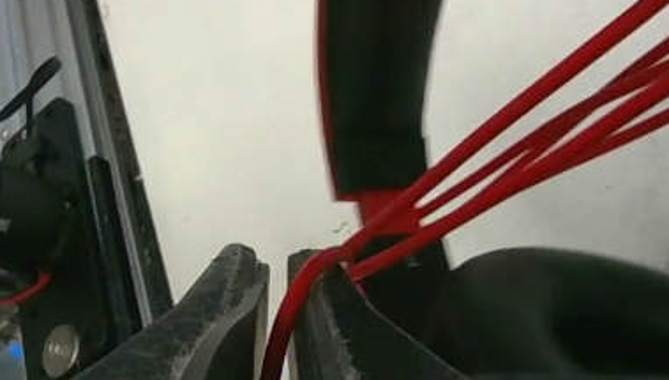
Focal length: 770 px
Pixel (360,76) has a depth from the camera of 18.5 centimetres.
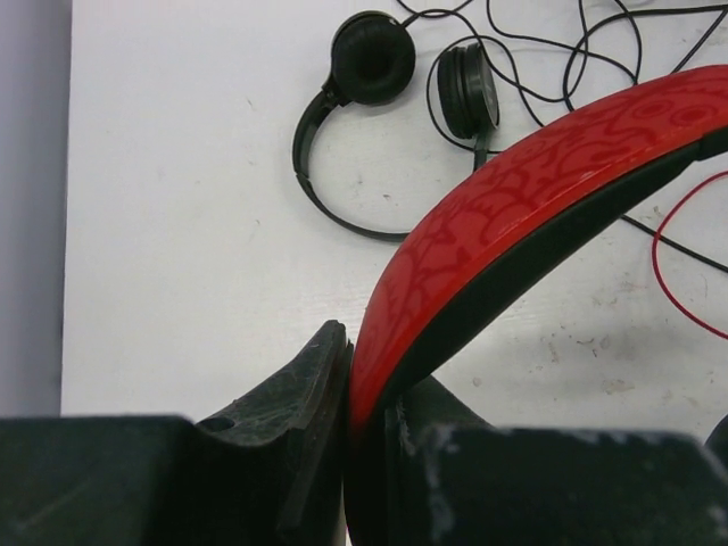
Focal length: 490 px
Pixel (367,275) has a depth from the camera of 40.7 centimetres.
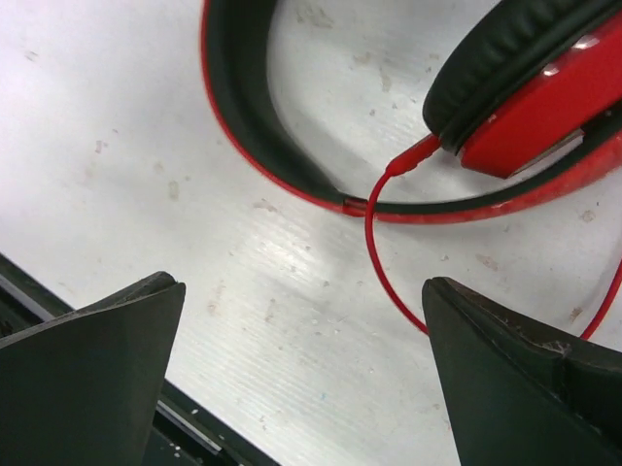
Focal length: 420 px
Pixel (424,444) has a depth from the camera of 21.0 centimetres.
